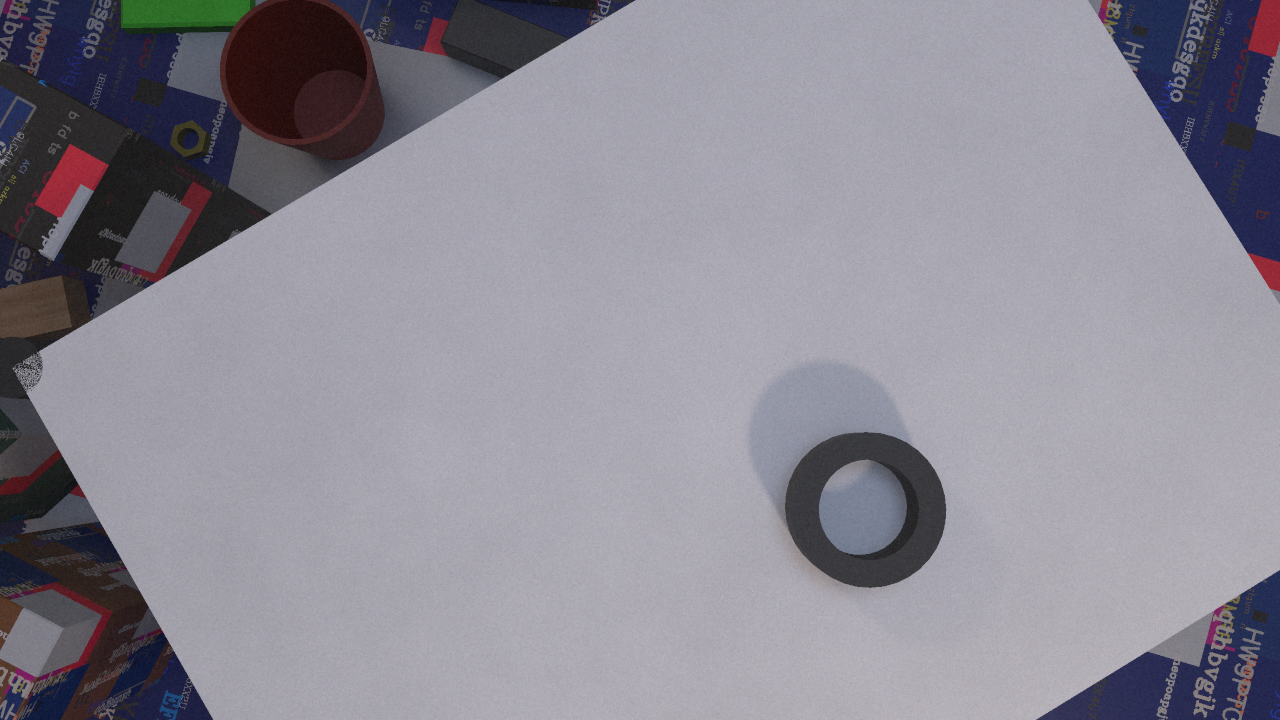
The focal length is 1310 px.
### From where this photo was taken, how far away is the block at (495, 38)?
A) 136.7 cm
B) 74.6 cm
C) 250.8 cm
B

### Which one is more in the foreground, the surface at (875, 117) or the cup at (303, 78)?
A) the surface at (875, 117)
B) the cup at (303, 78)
A

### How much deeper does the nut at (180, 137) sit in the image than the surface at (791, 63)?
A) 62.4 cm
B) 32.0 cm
B

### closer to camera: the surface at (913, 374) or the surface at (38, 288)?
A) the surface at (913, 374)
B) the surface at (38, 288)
A

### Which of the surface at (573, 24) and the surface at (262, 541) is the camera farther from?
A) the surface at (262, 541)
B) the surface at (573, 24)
B

